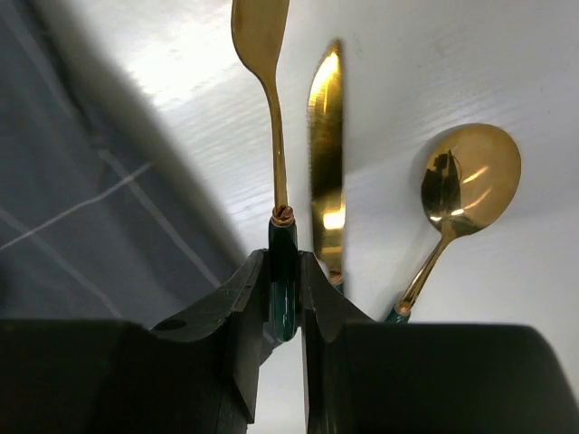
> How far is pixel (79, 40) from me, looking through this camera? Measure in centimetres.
13.6
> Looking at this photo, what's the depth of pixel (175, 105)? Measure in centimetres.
14.9
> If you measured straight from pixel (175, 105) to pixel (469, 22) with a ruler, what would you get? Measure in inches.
4.6
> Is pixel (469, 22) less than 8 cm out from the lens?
No
